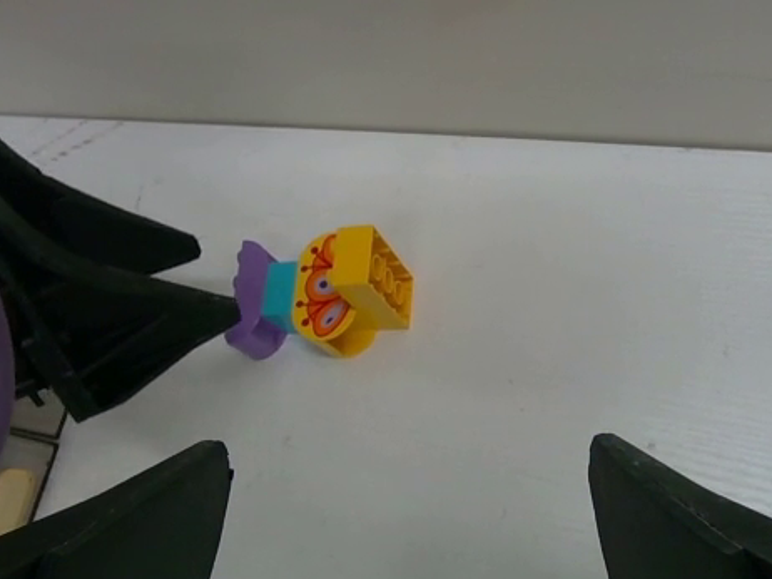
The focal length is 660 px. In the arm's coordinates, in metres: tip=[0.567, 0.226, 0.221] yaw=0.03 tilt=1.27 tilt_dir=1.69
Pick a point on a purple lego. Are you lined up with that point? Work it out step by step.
Purple lego: at (254, 335)
Spot straight below the gripper: (532, 547)
Gap right in the picture ≈ -0.144 m
Gap up in the picture ≈ 0.117 m
Picture right, in the arm's axes = (cos(yaw), sin(yaw)) = (cos(0.03), sin(0.03)) = (1.000, 0.030)
Picture up, in the arm's axes = (-sin(yaw), cos(yaw)) = (-0.030, 1.000)
Move = gap right × picture right + gap up × picture up = -0.144 × (1.000, 0.030) + 0.117 × (-0.030, 1.000) = (-0.148, 0.113) m
Goal = tip + move = (0.567, 0.226) + (-0.148, 0.113) = (0.419, 0.339) m
Distance to move = √((-0.148)² + 0.113²) = 0.186 m
Lined up (within 0.02 m)? 0.186 ≥ 0.02, so no
